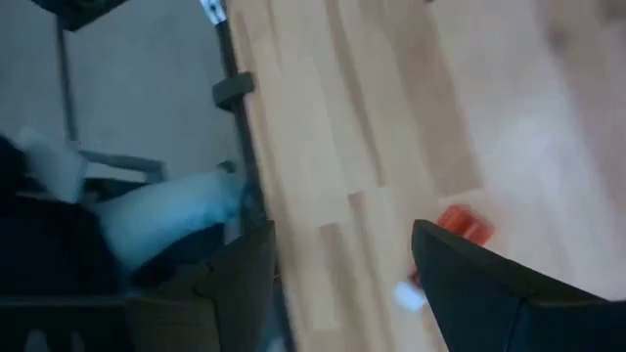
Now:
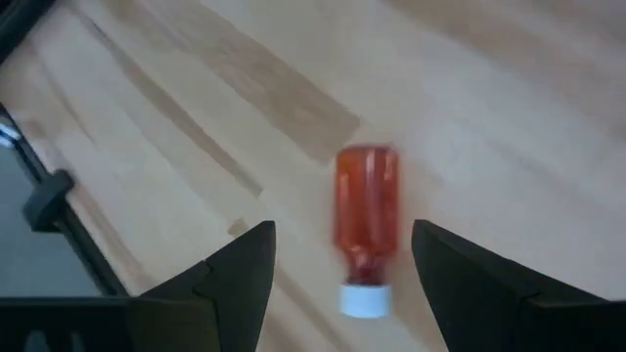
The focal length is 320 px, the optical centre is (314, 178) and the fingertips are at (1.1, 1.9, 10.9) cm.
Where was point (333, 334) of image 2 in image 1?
[382, 309]
